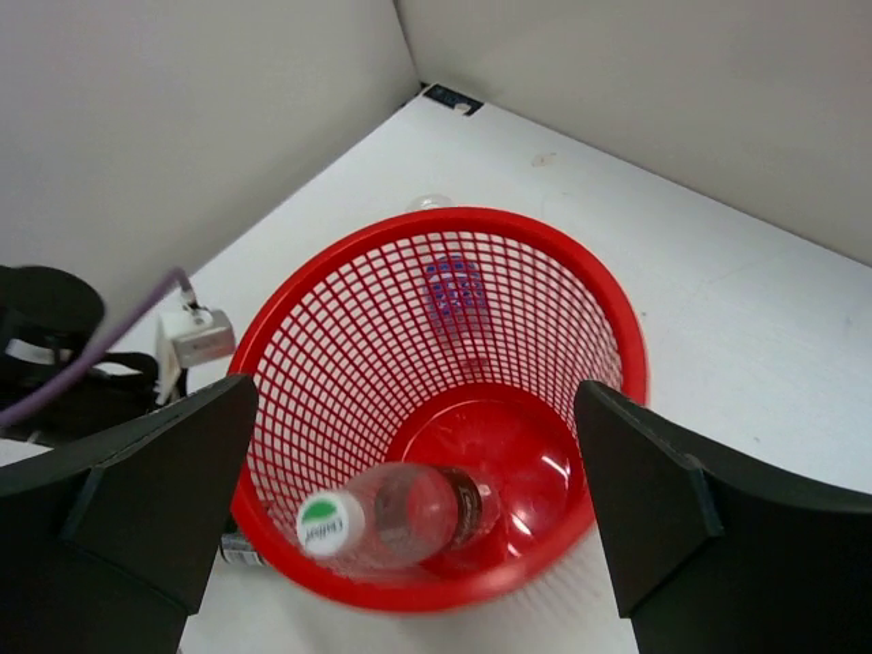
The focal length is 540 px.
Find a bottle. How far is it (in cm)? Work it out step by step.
Position in the image: (398, 514)
Edge pixels: (378, 467), (415, 565)
Span in the image = sqrt((415 - 378)^2 + (565 - 467)^2) = 105 px
Actual span: about 6.0 cm
Distance = focal length * actual span / span in the image = 540 * 6.0 / 105 = 30.9 cm
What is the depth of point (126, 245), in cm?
71.2
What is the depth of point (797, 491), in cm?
7.2
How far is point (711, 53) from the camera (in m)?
0.468
